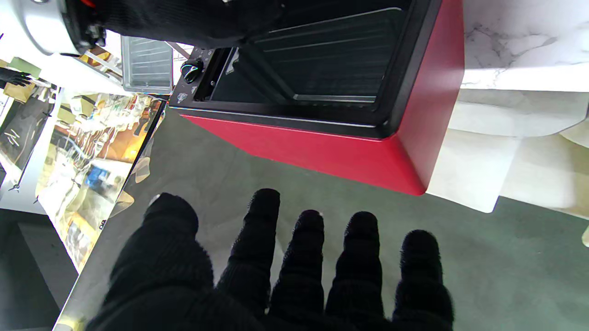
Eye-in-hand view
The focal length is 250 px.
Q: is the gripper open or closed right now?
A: open, fingers spread
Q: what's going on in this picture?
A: a black-gloved hand with its fingers spread is in front of a red and black box-shaped appliance with a dark window, with a cluttered, shiny area off to the left.
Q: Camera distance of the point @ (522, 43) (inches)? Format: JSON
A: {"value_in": 11.0}
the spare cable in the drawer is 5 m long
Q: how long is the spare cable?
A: 5 m
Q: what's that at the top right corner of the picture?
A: it's a white surface with grey marble-like veins.
